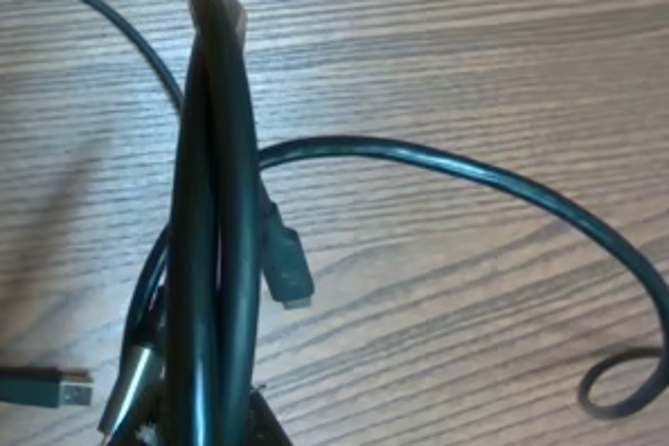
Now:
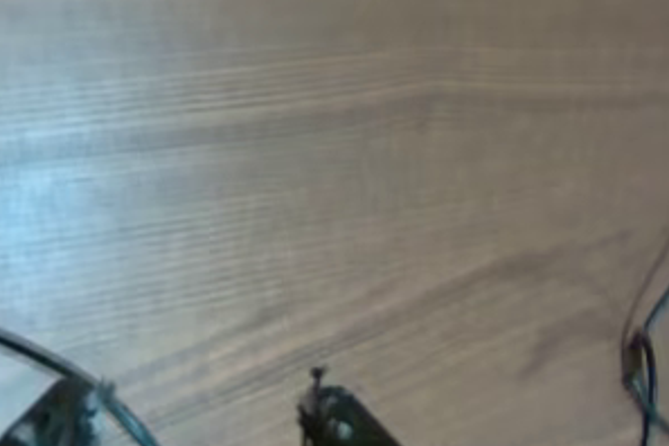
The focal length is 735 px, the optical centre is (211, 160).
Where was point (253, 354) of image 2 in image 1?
[545, 266]
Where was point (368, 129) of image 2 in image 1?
out of view
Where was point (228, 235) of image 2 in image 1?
[523, 142]
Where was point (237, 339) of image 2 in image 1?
[529, 249]
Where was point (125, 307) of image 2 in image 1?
[419, 210]
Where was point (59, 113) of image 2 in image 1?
[359, 14]
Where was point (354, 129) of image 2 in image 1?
[660, 33]
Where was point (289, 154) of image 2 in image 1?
[588, 59]
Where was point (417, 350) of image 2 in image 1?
out of view
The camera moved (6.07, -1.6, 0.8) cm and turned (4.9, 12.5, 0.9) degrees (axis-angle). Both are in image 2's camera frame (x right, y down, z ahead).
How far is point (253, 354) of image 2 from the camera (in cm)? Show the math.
In image 1: (545, 266)
Lens distortion: small
Corrected for the turn = (545, 266) rotated by (-4.9, -12.5, -0.9) degrees = (372, 318)
Shift in x = 372 - 253 = 119 px
Pixels from centre = 372 - 211 = 161 px
Depth = (focal length * move right - pixels from centre * move ahead) / shift = (735 * 6.07 - 161 * 0.8) / 119 = (4461.45 - 128.8) / 119 = 4332.65 / 119 = 36.4 cm
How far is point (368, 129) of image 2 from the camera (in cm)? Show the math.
In image 1: out of view, so can't triangulate
Estimated depth ~ 39.7 cm
